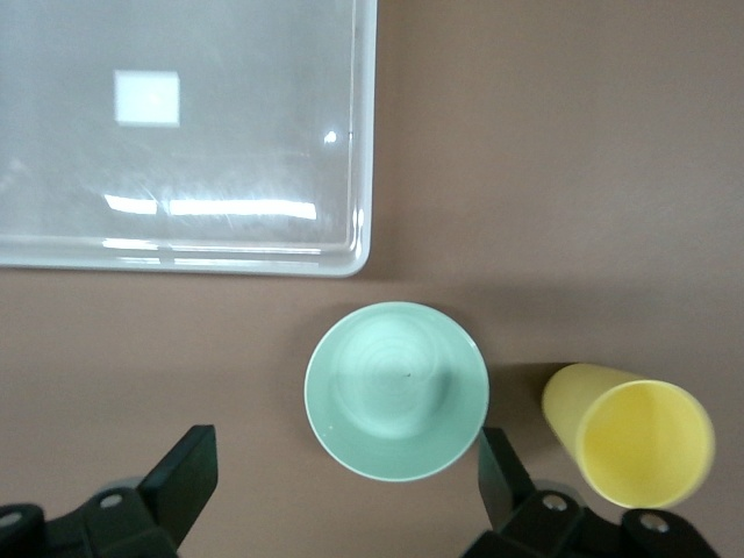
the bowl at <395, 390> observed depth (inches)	13.0
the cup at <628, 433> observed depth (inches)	11.9
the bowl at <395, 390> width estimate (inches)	4.8
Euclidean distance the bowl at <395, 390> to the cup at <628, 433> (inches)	6.3
